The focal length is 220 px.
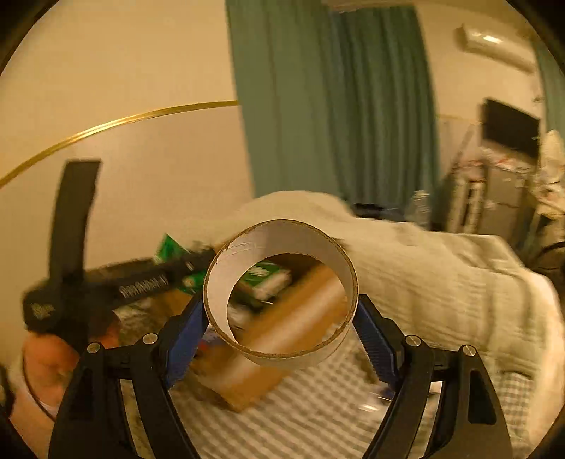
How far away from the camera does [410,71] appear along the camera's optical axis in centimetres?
127.4

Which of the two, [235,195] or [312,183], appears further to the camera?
[312,183]

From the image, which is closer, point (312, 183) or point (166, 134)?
point (166, 134)

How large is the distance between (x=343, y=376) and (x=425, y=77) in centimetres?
220.9

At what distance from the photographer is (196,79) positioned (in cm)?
63.0

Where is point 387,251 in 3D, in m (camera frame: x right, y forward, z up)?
(0.228, 0.427, -0.034)

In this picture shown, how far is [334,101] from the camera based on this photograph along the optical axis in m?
1.549

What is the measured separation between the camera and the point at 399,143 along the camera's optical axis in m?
1.694

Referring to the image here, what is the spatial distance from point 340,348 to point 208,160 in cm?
78.1

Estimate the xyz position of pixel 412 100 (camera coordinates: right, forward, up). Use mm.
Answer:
(1212, 1432, 1247)

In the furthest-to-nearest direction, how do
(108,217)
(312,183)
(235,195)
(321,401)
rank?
1. (312,183)
2. (235,195)
3. (108,217)
4. (321,401)

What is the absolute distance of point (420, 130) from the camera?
1516mm

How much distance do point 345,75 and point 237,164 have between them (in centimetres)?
163.2

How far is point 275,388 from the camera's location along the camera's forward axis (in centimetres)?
26.5

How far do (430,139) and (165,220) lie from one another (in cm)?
211.8

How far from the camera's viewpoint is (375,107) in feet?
5.362

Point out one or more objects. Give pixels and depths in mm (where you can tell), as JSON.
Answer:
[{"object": "cream knitted blanket", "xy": [442, 268], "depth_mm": 357}, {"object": "box", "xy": [248, 381], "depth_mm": 203}, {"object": "wide cardboard tape ring", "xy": [328, 248]}]

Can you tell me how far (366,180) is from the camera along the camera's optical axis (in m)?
2.077
